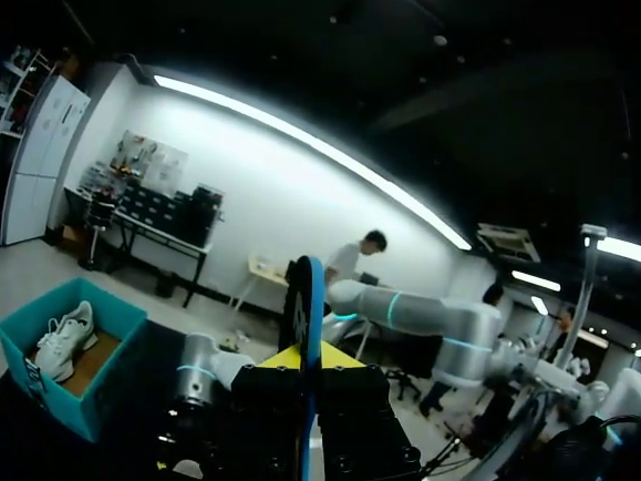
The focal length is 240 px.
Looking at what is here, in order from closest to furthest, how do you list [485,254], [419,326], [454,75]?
[419,326], [454,75], [485,254]

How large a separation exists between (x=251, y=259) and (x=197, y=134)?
1.880 metres

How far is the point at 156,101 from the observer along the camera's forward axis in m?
2.318

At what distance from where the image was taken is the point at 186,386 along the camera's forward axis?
0.363 meters

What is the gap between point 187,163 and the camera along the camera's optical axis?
2.595 m

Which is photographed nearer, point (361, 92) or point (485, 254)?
point (361, 92)

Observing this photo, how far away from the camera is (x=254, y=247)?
9.922ft

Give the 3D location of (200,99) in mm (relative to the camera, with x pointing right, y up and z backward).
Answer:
(-1659, 2035, -2557)

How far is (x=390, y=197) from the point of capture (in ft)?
12.154

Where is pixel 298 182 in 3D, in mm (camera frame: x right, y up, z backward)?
(-300, 802, -3145)

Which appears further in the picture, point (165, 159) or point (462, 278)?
point (462, 278)

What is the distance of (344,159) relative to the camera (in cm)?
294.6

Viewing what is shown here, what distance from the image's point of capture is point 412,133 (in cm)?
285.1

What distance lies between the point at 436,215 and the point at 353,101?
2.167 meters

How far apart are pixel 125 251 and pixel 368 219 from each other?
3636 millimetres

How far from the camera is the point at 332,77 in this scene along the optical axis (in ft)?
7.799

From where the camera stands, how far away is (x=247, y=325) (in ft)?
9.006

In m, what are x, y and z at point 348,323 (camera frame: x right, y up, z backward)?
(0.080, -0.233, -0.632)

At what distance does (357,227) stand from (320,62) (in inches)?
94.30

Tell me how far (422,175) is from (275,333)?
3252 millimetres

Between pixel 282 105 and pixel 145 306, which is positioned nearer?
pixel 145 306

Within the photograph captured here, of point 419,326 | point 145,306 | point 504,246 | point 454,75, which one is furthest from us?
point 504,246

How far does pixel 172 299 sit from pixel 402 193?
3.439 meters
